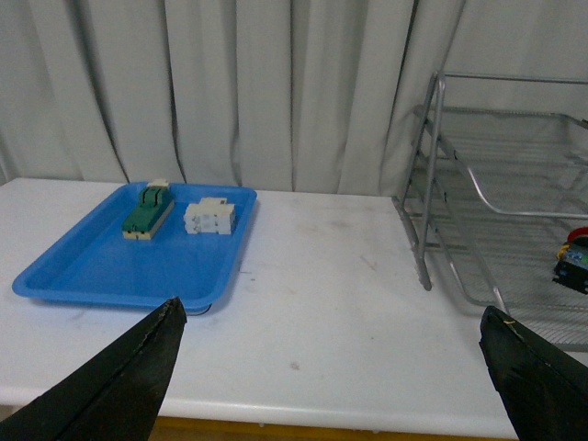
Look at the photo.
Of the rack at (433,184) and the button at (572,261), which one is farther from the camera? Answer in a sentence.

Given the button at (572,261) and the rack at (433,184), the farther one from the lens is the rack.

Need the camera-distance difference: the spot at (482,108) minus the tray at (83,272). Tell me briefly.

Depth-wise, the spot at (482,108) exceeds the tray at (83,272) by 10.2cm.

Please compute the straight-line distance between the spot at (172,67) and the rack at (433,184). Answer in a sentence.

The vector from the spot at (172,67) to the rack at (433,184) has a length of 47.4cm.

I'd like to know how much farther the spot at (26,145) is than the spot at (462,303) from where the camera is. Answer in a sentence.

The spot at (26,145) is farther from the camera than the spot at (462,303) by 26.6cm.

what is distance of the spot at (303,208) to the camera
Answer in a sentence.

From where the picture was taken, the spot at (303,208) is about 71.7cm away.

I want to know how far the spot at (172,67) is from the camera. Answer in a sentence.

Along the camera's viewing axis, the spot at (172,67) is 63.0cm out.

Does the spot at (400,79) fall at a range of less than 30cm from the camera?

nope

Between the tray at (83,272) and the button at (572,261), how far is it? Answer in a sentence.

The button at (572,261) and the tray at (83,272) sit about 61.3cm from each other.

